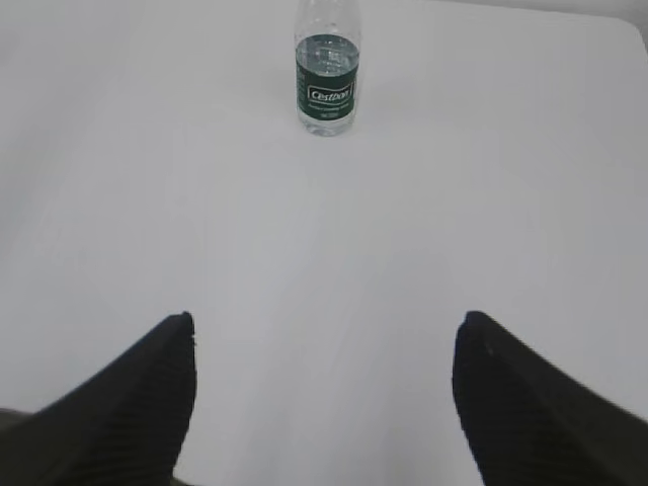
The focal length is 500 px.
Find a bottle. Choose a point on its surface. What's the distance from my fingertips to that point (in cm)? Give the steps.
Where the fingertips would meet: at (321, 328), depth ≈ 12.1 cm
Bottle: at (327, 25), depth ≈ 40.9 cm
Ahead = object depth − fingertip depth = 40.9 − 12.1 = 28.8 cm
Right of the fingertips ≈ 0.2 cm
Down from the fingertips ≈ -18.8 cm
Straight-line distance = √(ahead² + right² + down²) = √(28.8² + 0.2² + (-18.8)²) = 34.4 cm
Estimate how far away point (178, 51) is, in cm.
57.1
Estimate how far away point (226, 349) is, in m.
0.375
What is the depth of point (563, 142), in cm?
50.7
